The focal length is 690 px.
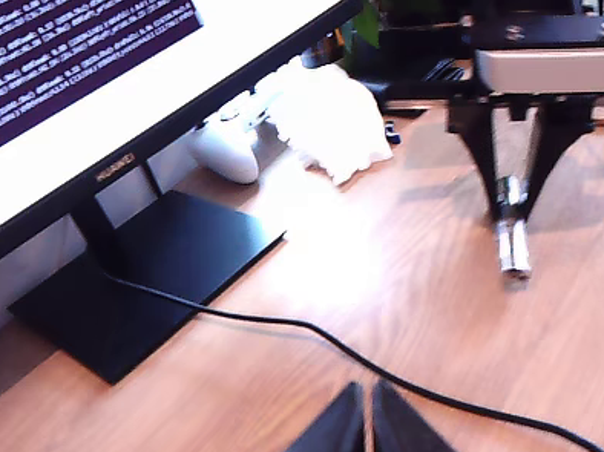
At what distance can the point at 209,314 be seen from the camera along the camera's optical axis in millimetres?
520

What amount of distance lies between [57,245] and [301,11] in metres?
0.294

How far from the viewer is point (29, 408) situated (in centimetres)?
49.9

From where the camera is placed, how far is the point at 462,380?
1.267 ft

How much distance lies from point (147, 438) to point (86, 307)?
6.61 inches

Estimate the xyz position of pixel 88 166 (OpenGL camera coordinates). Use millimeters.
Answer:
(-145, 40, -486)

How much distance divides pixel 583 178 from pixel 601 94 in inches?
3.85

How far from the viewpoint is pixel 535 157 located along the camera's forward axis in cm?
43.3

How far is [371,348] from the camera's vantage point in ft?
1.420

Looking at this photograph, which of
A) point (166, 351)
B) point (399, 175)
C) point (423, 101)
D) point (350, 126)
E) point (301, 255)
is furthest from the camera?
point (350, 126)

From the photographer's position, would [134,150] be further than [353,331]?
Yes

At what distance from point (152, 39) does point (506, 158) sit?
286mm

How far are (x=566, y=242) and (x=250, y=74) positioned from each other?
27.7cm

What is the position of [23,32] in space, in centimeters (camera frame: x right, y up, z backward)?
(-17.1, 11.9, -45.0)

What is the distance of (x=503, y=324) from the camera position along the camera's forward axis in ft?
1.346

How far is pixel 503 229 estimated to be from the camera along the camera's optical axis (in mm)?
454

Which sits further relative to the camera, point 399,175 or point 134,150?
point 399,175

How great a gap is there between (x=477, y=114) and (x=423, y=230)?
0.119 metres

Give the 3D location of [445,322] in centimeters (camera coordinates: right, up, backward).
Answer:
(9.0, -6.1, -42.8)

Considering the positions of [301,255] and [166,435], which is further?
[301,255]

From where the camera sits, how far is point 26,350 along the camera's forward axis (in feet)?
1.840

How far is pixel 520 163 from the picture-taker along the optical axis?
54.4cm

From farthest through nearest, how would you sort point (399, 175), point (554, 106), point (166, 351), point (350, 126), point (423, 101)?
1. point (350, 126)
2. point (399, 175)
3. point (166, 351)
4. point (423, 101)
5. point (554, 106)
